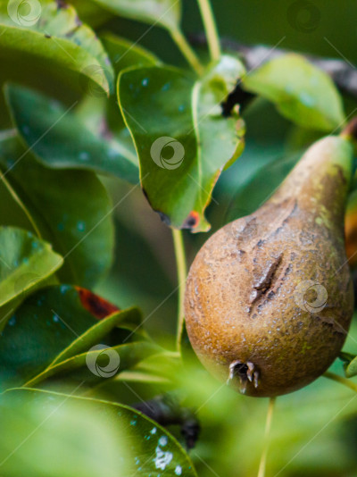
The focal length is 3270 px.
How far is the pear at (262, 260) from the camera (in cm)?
91.0
